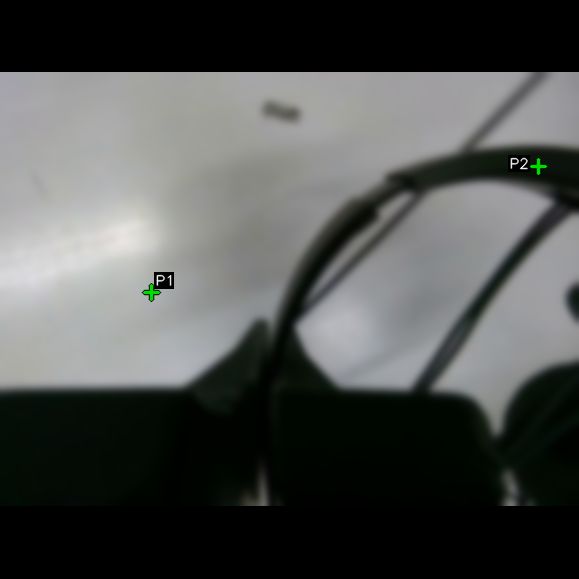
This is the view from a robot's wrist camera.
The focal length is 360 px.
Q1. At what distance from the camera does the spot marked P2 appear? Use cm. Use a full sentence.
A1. In camera coordinates, the spot marked P2 has a depth of 8.3 cm.

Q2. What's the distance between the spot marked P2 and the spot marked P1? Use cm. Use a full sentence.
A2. Measured in 3D, the distance from the spot marked P2 to the spot marked P1 is 24.4 cm.

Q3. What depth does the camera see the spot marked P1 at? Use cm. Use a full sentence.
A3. Looking through the camera, the spot marked P1 is about 26.3 cm away.

